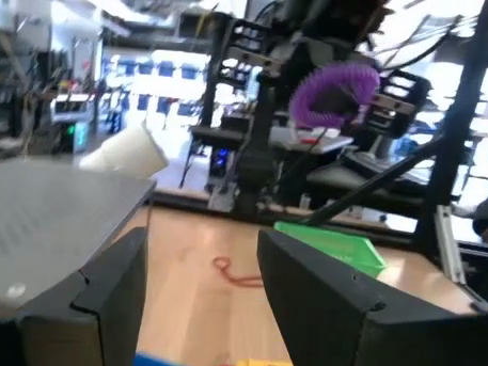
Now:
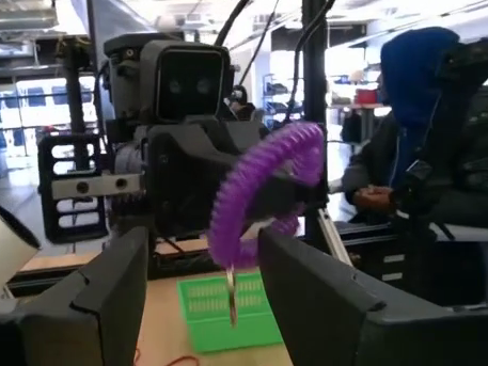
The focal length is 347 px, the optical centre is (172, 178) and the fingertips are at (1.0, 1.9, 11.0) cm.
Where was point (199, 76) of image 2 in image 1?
[355, 11]
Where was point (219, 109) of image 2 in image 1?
[359, 41]
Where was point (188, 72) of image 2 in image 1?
[349, 6]
